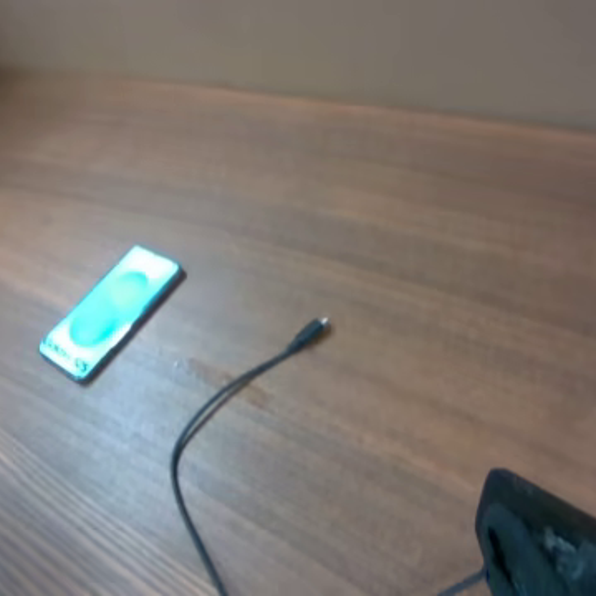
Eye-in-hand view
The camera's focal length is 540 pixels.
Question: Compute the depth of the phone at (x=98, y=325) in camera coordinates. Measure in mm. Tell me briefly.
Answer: The z-distance from the camera to the phone at (x=98, y=325) is 498 millimeters.

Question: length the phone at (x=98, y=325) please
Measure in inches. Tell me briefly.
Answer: The actual length of the phone at (x=98, y=325) is close to 5.6 inches.

